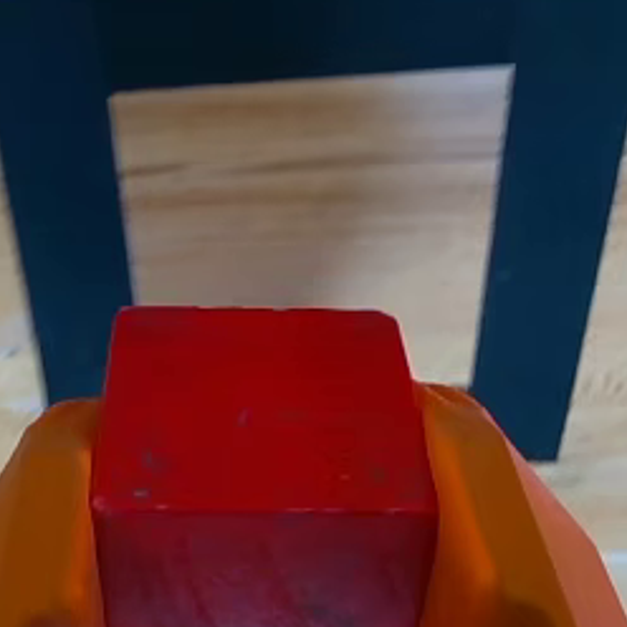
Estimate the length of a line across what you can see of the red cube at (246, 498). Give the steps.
Real size ~ 4.0 cm
Endpoints: (89, 498), (436, 498)
Size in pixels = 436 - 89 = 347 px
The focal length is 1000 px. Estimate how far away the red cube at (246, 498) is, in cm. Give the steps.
Distance = focal length * real size / size in pixels = 1000 * 4.0 / 347 = 11.5 cm
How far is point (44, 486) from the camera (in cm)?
11.5
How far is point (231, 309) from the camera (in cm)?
13.6
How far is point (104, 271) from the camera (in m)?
0.176
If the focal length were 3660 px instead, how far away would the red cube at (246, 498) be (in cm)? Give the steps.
Distance = focal length * real size / size in pixels = 3660 * 4.0 / 347 = 42.2 cm
